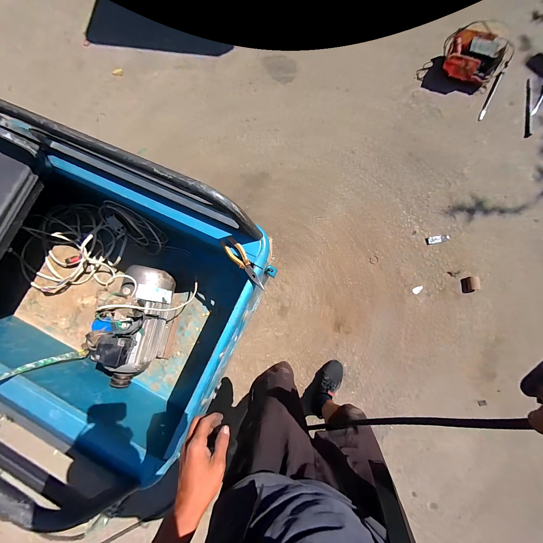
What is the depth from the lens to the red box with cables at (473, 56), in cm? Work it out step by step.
Edge pixels: (443, 56), (512, 56)
Real size parallel to the image plane ≈ 32.6 cm
Size in pixels = 512 - 443 = 69 px
Focal length ≈ 240 px
Distance from the camera = focal length * real size / size in pixels = 240 * 32.6 / 69 = 113.4 cm
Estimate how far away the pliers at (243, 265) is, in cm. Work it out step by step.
Edge pixels: (227, 237), (263, 291)
Real size parallel to the image plane ≈ 18.9 cm
Size in pixels = sqrt((263 - 227)^2 + (291 - 237)^2) = 65 px
Distance from the camera = focal length * real size / size in pixels = 240 * 18.9 / 65 = 69.8 cm
